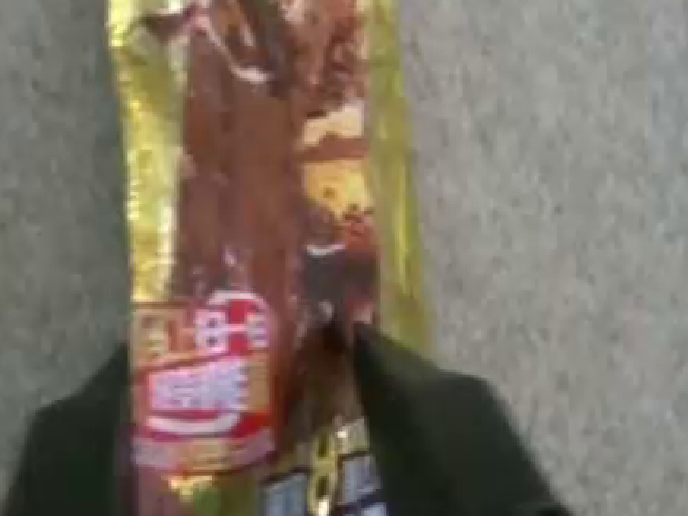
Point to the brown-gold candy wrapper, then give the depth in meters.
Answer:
[258,217], 0.125 meters

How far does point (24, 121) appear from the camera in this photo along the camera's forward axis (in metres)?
0.148

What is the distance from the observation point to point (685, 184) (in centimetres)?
20.9

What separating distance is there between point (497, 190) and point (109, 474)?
4.67 inches

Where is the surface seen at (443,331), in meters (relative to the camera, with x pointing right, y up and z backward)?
(0.020, -0.012, -0.172)

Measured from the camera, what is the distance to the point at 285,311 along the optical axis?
0.124 m

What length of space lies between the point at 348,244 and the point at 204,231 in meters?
0.025

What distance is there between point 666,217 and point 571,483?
60mm

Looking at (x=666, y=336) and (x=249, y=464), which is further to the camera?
(x=666, y=336)

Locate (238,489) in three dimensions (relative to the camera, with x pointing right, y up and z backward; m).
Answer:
(-0.016, -0.025, -0.112)

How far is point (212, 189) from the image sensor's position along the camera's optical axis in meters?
0.124

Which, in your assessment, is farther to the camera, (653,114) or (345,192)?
(653,114)

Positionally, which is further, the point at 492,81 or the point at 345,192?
the point at 492,81

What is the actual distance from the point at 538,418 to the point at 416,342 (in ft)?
0.156

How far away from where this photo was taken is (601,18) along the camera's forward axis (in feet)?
0.704

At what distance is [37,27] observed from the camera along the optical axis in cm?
15.4

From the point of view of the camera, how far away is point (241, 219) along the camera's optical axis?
0.124 m

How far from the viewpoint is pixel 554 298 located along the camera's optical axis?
0.185 metres
